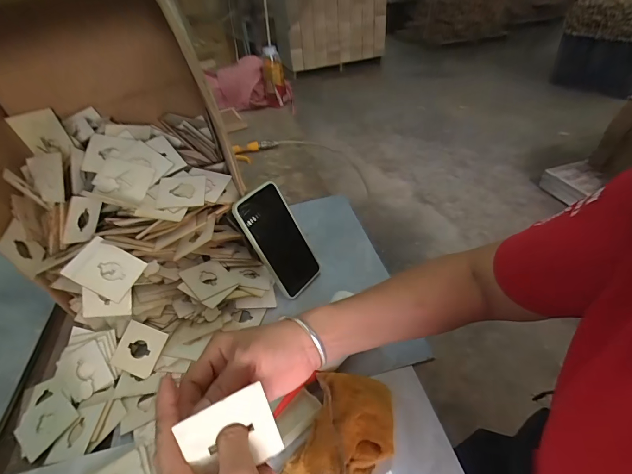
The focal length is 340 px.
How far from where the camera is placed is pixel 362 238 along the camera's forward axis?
60.1 cm

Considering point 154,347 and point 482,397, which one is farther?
point 482,397

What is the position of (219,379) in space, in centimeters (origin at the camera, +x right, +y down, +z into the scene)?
(-7.5, 11.2, 26.4)

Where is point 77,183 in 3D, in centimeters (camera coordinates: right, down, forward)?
(-31.0, -7.0, 43.9)

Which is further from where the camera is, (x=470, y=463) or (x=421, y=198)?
(x=421, y=198)

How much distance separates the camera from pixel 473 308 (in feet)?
1.092

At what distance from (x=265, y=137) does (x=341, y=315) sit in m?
0.947

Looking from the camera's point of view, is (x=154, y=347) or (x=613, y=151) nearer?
(x=154, y=347)

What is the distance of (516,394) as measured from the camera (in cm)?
100.9

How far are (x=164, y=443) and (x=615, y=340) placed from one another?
0.302 m

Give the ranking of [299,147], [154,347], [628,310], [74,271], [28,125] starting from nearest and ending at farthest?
[628,310] → [74,271] → [154,347] → [28,125] → [299,147]

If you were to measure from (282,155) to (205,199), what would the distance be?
0.529m

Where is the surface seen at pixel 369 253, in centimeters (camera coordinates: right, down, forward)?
(9.1, 2.9, 57.6)

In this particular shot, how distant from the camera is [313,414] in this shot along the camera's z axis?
0.372 metres

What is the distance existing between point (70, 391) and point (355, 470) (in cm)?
38.5

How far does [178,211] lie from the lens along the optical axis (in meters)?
0.439

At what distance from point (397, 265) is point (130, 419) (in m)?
1.255

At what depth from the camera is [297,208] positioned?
2.265ft

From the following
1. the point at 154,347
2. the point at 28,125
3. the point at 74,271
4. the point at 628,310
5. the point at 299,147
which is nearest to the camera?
the point at 628,310

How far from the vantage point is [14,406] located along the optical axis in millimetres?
448

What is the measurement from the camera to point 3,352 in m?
0.497

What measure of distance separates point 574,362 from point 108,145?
0.584 metres

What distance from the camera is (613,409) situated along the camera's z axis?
0.207m
